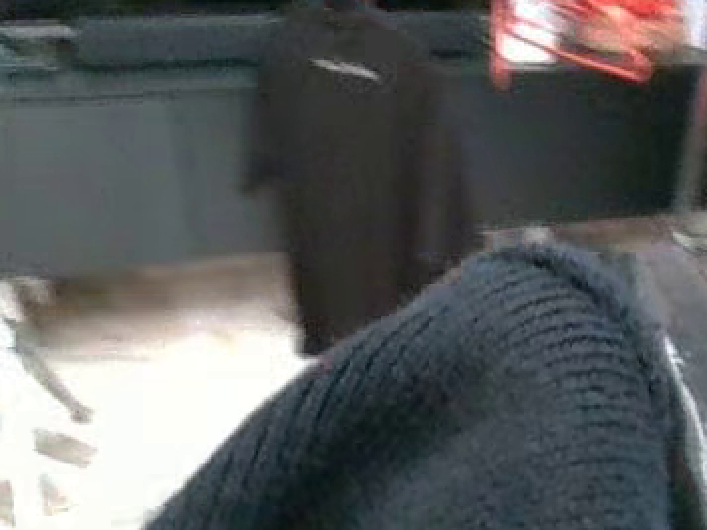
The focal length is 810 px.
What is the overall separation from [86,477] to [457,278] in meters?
1.290

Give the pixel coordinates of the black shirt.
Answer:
(346, 169)

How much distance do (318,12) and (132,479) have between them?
2.392 ft

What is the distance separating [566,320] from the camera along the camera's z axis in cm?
6.0

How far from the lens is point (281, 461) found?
6.4cm

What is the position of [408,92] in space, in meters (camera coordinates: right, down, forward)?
(0.069, -0.212, 1.010)

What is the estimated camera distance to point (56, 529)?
3.764 feet

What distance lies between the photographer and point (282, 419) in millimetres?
65

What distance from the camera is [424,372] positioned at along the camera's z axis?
0.063m

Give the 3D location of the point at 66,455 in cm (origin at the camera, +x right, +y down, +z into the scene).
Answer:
(-44.8, 30.3, 130.0)

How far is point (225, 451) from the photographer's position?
0.067 m

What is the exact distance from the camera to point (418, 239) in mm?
1079

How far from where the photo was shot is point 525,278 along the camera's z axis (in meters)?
0.063

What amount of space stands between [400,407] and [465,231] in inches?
40.09
